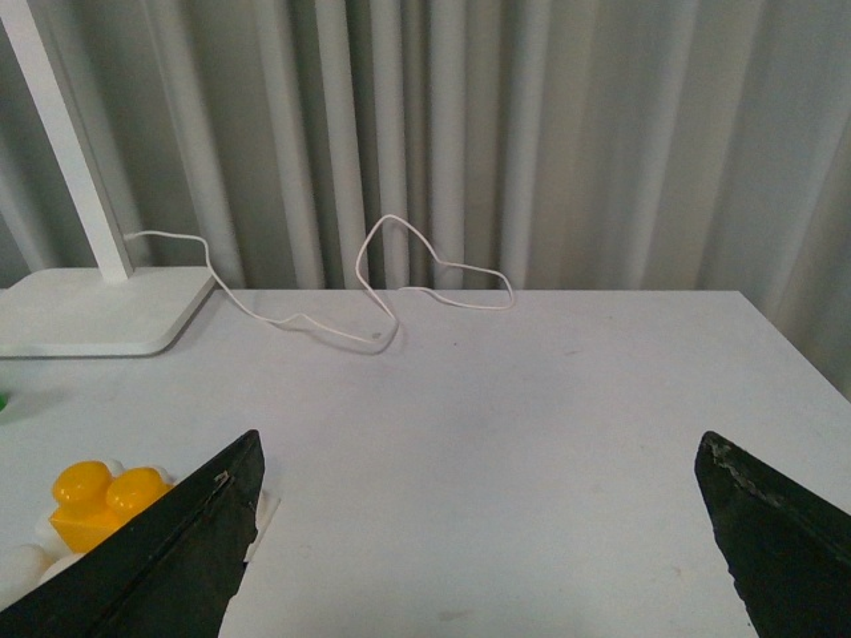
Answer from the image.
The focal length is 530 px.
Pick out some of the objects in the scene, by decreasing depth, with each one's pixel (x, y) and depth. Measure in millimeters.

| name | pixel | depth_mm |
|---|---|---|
| white lamp | [112, 309] | 531 |
| yellow toy block | [93, 504] | 282 |

